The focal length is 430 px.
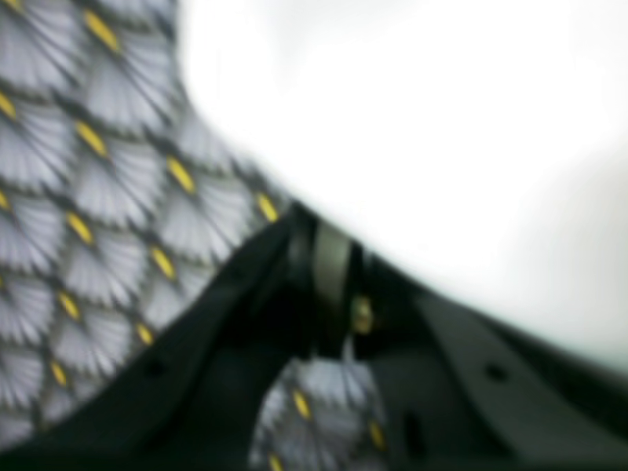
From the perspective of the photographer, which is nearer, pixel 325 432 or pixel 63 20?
pixel 63 20

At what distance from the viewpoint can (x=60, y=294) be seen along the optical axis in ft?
0.442

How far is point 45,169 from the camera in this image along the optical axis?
12.0 centimetres

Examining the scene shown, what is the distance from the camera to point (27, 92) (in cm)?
11.3

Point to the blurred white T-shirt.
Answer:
(443, 106)

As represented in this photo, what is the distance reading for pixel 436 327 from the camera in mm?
75

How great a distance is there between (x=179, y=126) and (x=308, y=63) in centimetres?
3.7

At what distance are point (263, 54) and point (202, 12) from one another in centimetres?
1.7

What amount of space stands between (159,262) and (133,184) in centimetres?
2.3

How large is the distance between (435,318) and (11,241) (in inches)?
4.95

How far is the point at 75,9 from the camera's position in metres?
0.104

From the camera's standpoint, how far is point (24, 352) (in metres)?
0.145

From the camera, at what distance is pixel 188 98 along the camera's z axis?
0.108 metres

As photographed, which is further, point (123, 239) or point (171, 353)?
point (123, 239)

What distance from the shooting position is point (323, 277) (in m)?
0.096

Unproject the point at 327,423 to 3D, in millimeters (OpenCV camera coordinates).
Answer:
(4, 56, 127)

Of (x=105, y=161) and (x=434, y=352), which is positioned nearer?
(x=434, y=352)

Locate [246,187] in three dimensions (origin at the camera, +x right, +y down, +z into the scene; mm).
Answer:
(-17, -13, 112)
